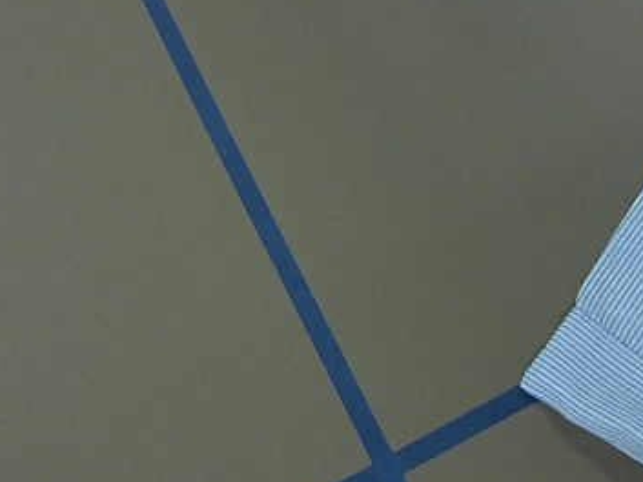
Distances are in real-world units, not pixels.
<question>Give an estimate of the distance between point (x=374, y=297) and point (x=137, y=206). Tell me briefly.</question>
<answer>The distance separating point (x=374, y=297) and point (x=137, y=206) is roughly 0.123 metres.</answer>
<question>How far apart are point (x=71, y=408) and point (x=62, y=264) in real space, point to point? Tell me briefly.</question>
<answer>From point (x=71, y=408) to point (x=62, y=264) it is 0.068 metres.</answer>
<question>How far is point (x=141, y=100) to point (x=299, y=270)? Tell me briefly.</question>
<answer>Straight-line distance, point (x=141, y=100) to point (x=299, y=270): 0.119 metres.</answer>
